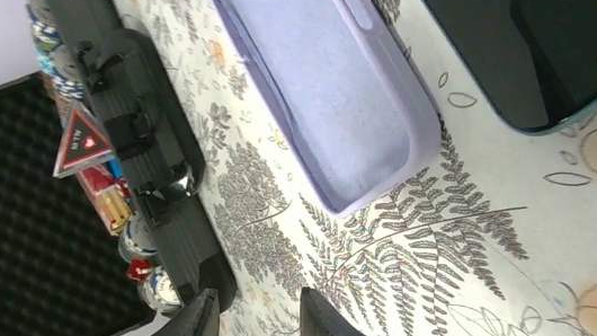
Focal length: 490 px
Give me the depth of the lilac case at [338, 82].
roughly 18.2 centimeters
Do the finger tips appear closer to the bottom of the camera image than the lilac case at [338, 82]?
yes
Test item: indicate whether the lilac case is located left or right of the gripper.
right
